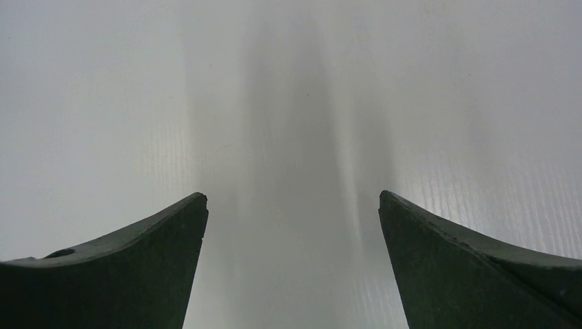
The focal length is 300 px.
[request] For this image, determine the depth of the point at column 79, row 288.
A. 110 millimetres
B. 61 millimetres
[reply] B.
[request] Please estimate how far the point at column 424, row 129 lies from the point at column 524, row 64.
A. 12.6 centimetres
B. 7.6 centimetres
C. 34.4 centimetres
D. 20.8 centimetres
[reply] B.
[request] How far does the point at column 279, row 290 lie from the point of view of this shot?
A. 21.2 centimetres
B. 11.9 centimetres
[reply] A.
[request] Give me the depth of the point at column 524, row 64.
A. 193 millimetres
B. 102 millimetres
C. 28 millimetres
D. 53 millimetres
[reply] A.
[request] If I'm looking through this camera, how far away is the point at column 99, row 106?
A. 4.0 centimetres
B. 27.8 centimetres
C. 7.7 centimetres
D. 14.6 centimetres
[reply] B.
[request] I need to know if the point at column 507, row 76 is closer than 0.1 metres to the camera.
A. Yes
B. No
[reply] B.
